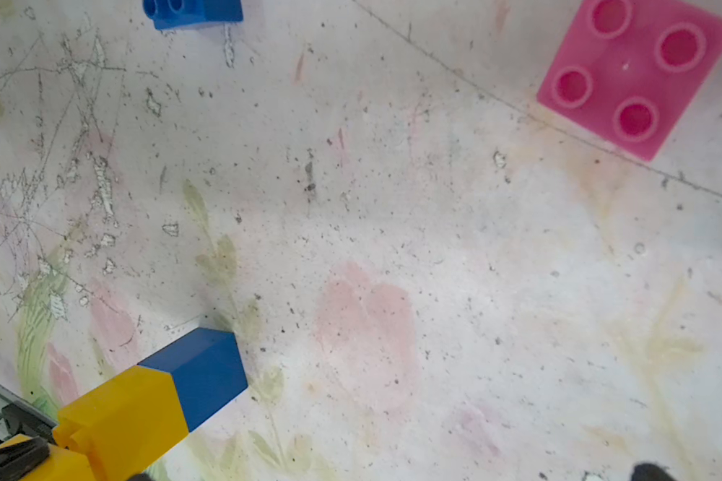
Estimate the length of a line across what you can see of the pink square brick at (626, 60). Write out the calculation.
Real span ≈ 3.2 cm
Opposite edges: (567, 31), (695, 95)
Span in pixels = √((695 - 567)² + (95 - 31)²) = 143 px
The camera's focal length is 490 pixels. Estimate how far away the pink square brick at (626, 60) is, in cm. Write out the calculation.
Depth = focal length · real span / span in pixels = 490 · 3.2 / 143 = 11.0 cm
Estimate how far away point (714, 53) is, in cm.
10.4
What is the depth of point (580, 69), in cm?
11.5
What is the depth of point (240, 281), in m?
0.246
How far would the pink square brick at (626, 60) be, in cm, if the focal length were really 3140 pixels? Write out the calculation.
Depth = focal length · real span / span in pixels = 3140 · 3.2 / 143 = 70.3 cm
